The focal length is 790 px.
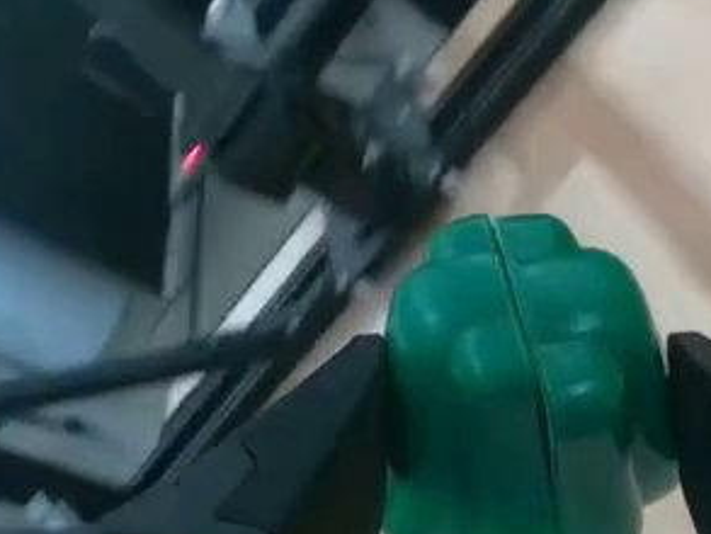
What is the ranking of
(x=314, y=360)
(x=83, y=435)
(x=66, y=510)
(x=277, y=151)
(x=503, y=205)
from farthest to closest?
(x=83, y=435), (x=66, y=510), (x=314, y=360), (x=277, y=151), (x=503, y=205)

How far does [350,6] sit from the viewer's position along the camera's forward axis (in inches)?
35.70

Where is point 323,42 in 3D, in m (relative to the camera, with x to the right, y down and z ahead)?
(-0.035, -0.261, 0.919)

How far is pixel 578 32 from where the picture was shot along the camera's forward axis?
1.728 feet

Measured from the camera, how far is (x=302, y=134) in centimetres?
54.8

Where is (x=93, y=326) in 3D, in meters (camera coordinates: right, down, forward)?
(-1.424, 0.322, 4.581)

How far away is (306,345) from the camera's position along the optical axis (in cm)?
64.2

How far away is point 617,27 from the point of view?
49.1 cm

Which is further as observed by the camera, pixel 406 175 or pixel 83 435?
pixel 83 435

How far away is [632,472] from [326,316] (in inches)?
21.15

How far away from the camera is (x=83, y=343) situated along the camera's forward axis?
4544 mm

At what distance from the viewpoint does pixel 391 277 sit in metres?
0.584

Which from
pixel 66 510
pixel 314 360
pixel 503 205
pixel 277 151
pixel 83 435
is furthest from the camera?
pixel 83 435

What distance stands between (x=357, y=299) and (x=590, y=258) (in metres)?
0.518

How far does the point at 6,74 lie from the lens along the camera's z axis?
429.3 cm

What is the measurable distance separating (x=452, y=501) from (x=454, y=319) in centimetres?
2.3

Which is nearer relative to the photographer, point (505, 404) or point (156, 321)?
point (505, 404)

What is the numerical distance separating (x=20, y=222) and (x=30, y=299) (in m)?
0.450

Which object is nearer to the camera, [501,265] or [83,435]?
[501,265]

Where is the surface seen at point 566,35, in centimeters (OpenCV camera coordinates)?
(14.7, -16.2, 53.0)

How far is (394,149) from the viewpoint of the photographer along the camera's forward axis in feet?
1.936

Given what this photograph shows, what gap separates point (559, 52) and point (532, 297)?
0.482 m

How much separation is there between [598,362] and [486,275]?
0.018 meters
